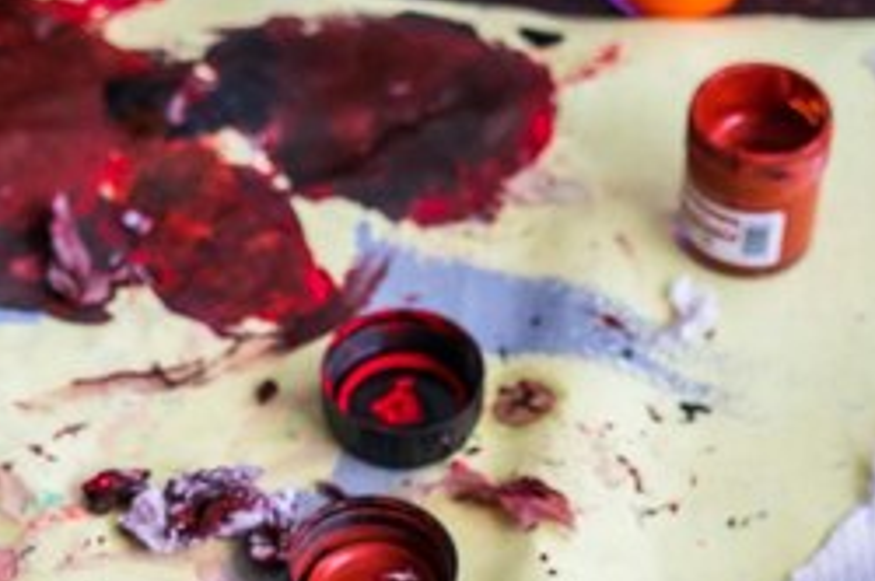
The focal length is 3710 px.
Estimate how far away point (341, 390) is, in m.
0.79
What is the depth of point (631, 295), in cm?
80.8
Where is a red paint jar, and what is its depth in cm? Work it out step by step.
Location: (754, 166)
Edge pixels: (736, 271), (768, 64)
Apparent size = √((768 - 736)² + (271 - 64)²) = 209 px
Real size ≈ 4.5 cm
Distance = focal length × real size / apparent size = 3710 × 4.5 / 209 = 79.9 cm
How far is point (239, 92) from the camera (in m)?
0.84
